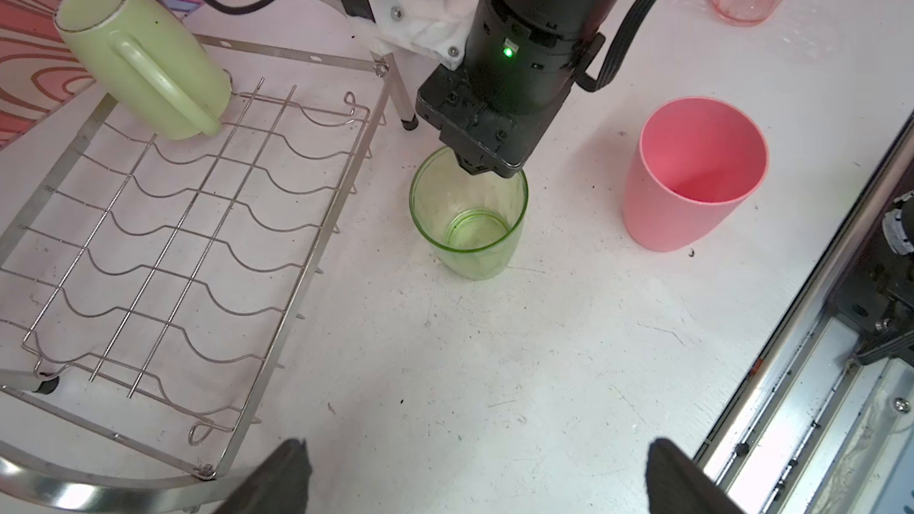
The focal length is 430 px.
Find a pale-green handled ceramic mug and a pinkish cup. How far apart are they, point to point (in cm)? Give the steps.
Pale-green handled ceramic mug: at (127, 39), depth ≈ 31.3 cm
Pinkish cup: at (701, 150), depth ≈ 32.3 cm
Gap in the image plane ≈ 43.5 cm
Depth gap = 32.3 − 31.3 = 1.0 cm
Total distance = √(gap in the image plane² + depth gap²) = √(43.5² + 1.0²) = 43.5 cm
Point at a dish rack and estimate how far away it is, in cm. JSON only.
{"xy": [123, 314], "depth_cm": 38.4}
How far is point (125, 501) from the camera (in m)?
0.206
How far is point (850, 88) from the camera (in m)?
0.401
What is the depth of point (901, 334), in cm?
30.2
